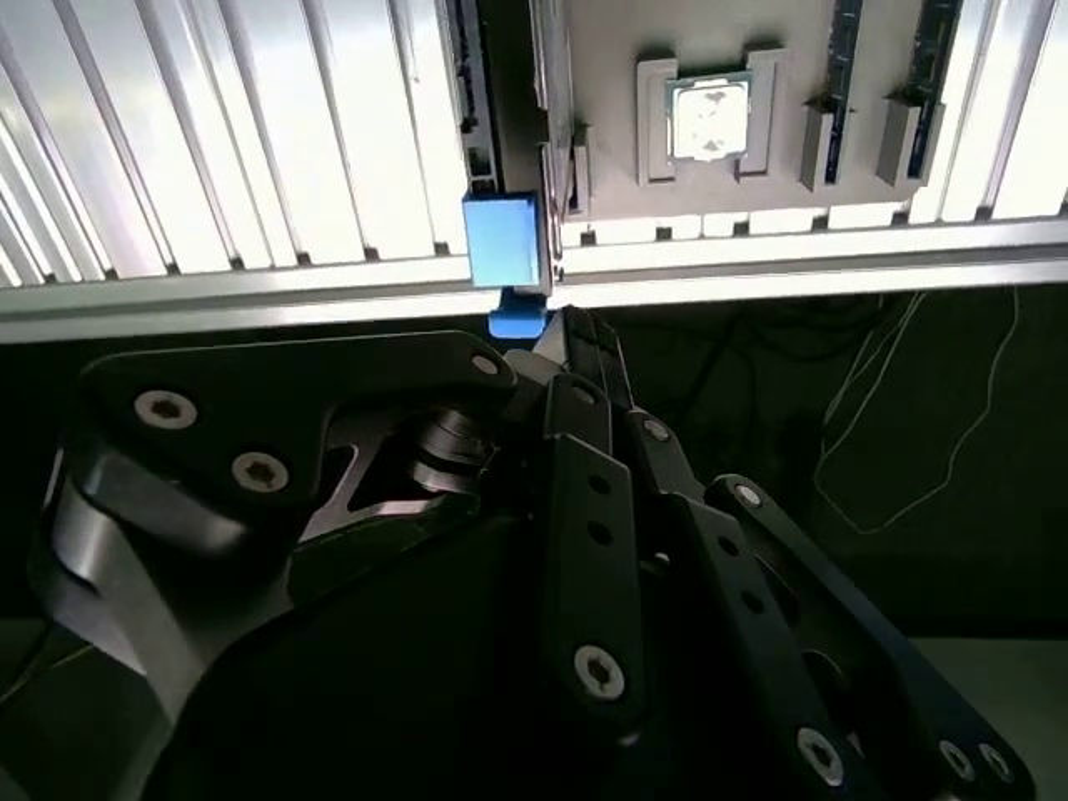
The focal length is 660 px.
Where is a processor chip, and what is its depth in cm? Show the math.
Pixel: (706, 107)
Opposite edges: (708, 77), (712, 160)
Span in the image = sqrt((712 - 708)**2 + (160 - 77)**2) = 83 px
Actual span ~ 3.5 cm
Depth = focal length * actual span / span in the image = 660 * 3.5 / 83 = 27.8 cm
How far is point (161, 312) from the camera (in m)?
0.391
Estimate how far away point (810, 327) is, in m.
1.277
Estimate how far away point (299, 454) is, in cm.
7.7
